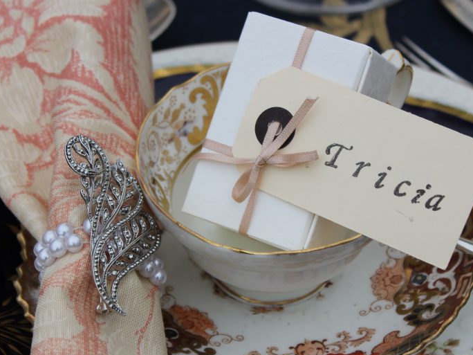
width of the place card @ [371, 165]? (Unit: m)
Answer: 0.04
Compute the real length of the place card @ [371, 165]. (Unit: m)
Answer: 0.09
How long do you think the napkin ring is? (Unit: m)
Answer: 0.06
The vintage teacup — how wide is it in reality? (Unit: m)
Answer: 0.10
